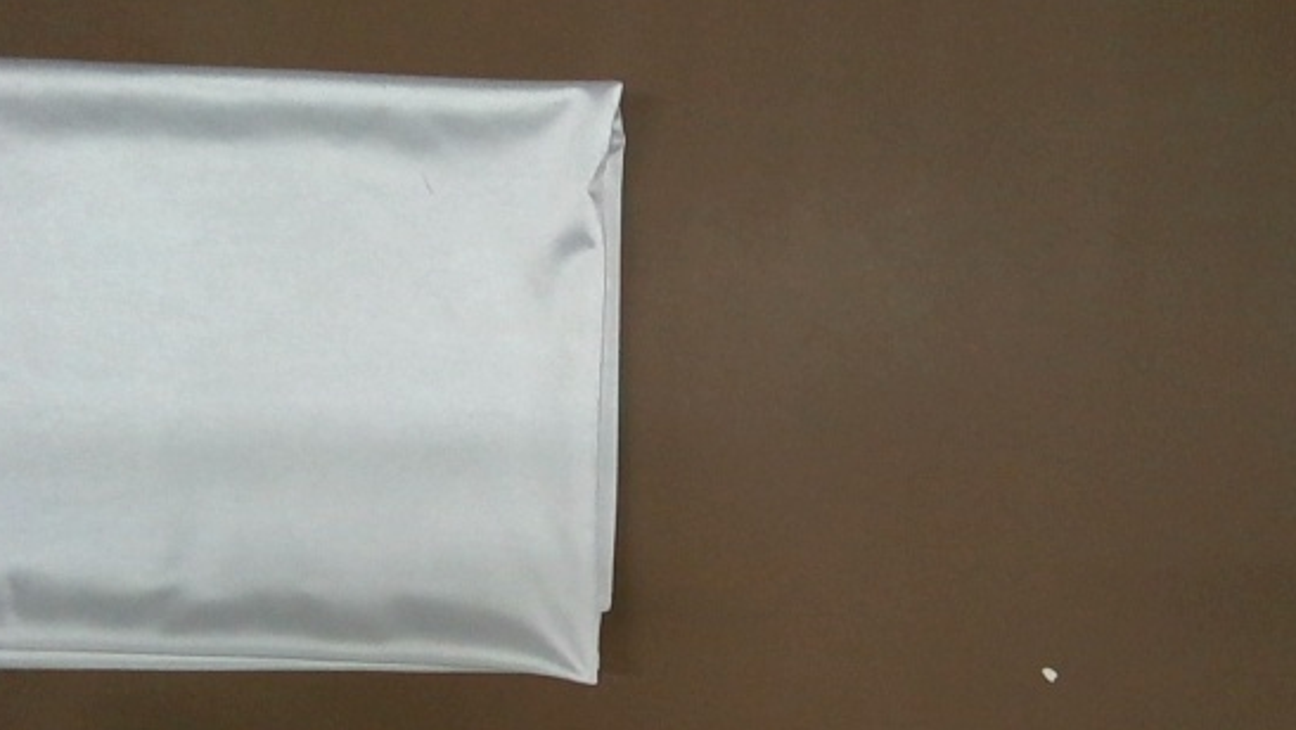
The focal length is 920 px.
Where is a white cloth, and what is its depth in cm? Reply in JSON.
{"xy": [276, 328], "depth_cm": 53.4}
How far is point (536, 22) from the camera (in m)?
0.529
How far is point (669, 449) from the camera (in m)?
0.554
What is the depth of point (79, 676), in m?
0.550
